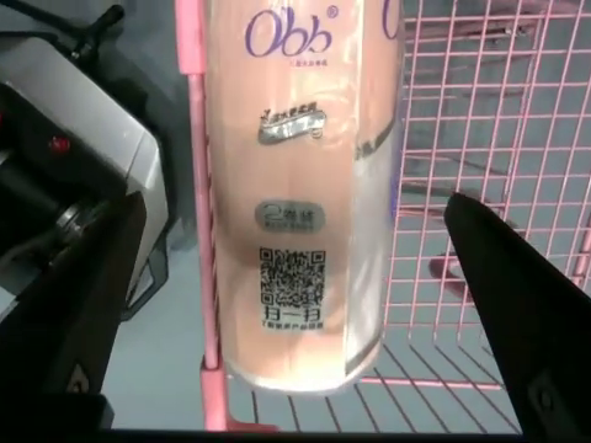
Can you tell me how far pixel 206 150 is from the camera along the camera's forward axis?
190mm

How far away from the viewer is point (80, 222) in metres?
0.728

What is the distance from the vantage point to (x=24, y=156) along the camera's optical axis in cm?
65.5

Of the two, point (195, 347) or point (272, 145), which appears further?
point (195, 347)

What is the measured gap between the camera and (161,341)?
0.986 m

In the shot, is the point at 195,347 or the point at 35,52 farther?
the point at 195,347

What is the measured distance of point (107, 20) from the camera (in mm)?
674

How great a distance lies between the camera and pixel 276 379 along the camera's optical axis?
0.182 meters

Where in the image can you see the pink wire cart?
(534, 122)

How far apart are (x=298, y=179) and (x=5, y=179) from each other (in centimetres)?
71.5

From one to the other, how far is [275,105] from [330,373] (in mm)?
117

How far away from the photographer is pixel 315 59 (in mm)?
138

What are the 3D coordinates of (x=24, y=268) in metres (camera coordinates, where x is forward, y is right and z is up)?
(0.780, -0.551, -0.096)

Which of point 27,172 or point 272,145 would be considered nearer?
point 272,145

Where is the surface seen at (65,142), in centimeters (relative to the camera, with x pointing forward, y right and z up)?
(63.7, -37.8, 13.0)

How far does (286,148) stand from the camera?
0.486 feet

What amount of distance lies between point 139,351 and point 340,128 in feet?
3.292

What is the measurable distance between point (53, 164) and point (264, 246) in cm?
63.8
